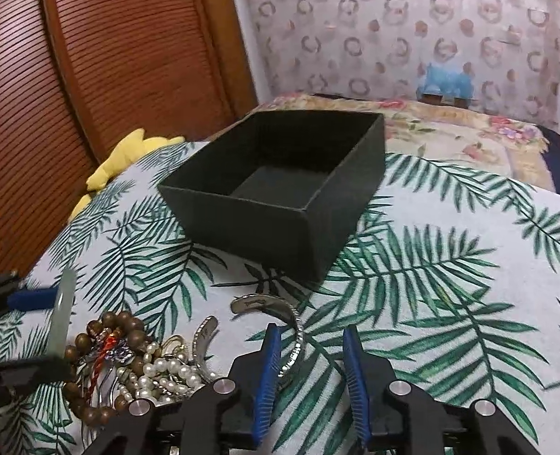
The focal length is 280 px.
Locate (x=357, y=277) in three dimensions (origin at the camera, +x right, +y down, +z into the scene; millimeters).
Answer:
(46, 29, 162)

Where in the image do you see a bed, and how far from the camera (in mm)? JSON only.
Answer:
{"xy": [451, 123], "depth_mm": 952}

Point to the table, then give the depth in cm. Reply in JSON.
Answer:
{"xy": [473, 321], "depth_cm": 11.8}

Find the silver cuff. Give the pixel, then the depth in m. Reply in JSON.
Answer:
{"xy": [291, 339], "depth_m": 0.143}

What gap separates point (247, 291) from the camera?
175 millimetres

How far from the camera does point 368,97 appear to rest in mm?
1864

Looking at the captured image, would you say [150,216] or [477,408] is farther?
[150,216]

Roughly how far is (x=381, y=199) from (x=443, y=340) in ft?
0.402

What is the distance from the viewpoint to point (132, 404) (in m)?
0.063

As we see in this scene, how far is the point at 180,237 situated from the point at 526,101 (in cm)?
207.1

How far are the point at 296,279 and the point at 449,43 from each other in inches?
78.10

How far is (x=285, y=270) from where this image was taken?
0.175 metres

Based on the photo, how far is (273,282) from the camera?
17.6cm

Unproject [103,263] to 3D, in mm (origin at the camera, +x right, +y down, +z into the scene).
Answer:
(-183, 30, 249)

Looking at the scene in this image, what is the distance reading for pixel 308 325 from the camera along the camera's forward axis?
0.481ft

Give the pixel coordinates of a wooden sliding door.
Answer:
(38, 115)

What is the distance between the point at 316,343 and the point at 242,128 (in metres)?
0.200

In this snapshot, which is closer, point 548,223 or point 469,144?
point 548,223

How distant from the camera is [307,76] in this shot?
1996 mm

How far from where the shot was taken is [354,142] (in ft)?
0.722

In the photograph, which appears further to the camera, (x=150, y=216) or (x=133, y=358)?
(x=150, y=216)
